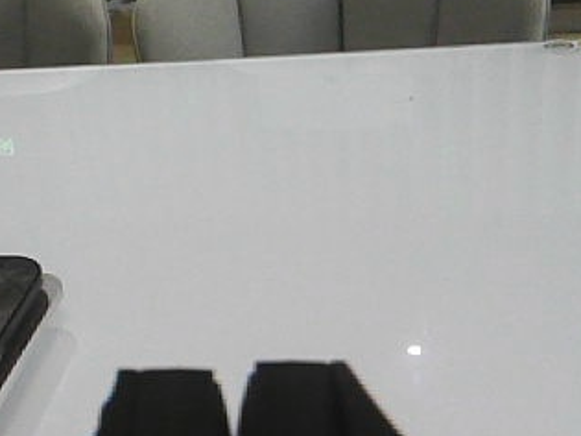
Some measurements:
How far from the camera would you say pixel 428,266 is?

0.505 m.

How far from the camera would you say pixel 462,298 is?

0.476 m.

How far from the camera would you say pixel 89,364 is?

0.438 m.

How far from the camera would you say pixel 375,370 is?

0.427 m.

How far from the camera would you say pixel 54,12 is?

1.077 m.

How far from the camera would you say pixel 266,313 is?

0.474 m.

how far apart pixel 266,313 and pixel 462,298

0.100 m.

